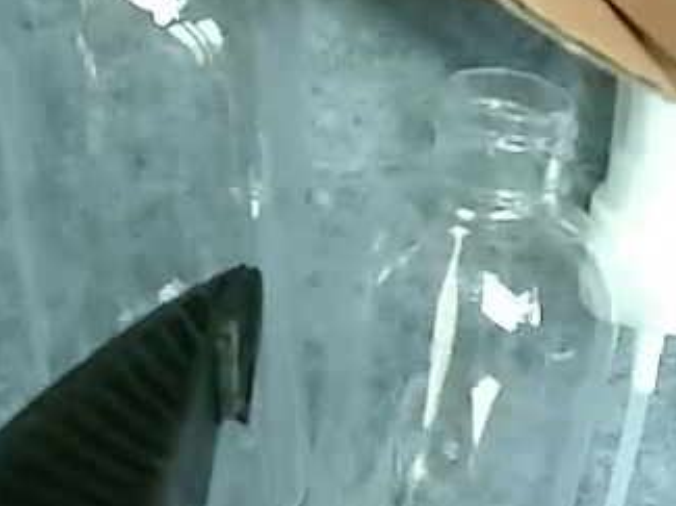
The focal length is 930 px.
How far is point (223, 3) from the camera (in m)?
0.145
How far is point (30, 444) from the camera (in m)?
0.090
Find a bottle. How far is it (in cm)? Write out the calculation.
Location: (462, 402)
Edge pixels: (362, 331), (603, 390)
Size in the image = √((603 − 362)² + (390 − 331)²) = 248 px
Physical size ≈ 4.5 cm
Depth = focal length × physical size ÷ size in the image = 930 × 4.5 ÷ 248 = 16.9 cm
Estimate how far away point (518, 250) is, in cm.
15.9
